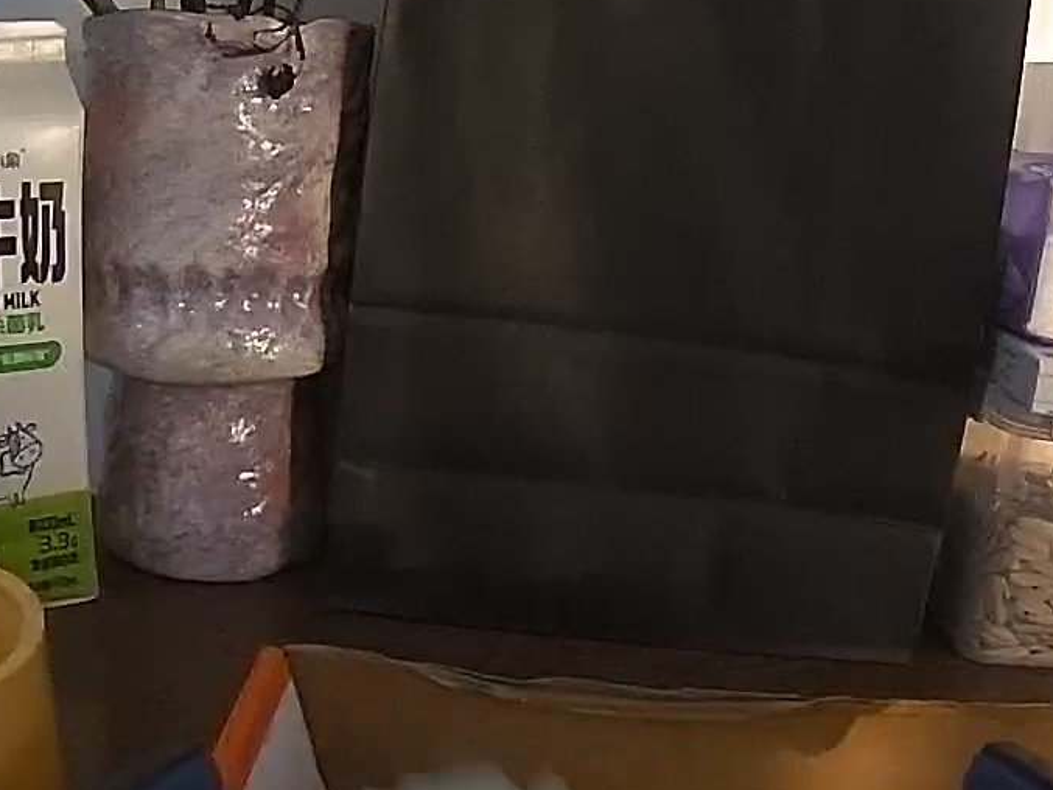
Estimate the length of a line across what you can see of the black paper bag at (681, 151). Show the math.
Actual size ≈ 24.6 cm
Endpoints: (373, 115), (1002, 189)
Size in pixels = √((1002 - 373)² + (189 - 115)²) = 633 px
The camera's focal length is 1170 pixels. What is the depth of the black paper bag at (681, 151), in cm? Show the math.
Distance = focal length × actual size / size in pixels = 1170 × 24.6 / 633 = 45.5 cm
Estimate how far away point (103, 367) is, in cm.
44.4
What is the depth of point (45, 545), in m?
0.429
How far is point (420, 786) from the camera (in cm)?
30.3
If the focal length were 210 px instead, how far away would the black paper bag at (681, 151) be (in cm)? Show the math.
Distance = focal length × actual size / size in pixels = 210 × 24.6 / 633 = 8.2 cm
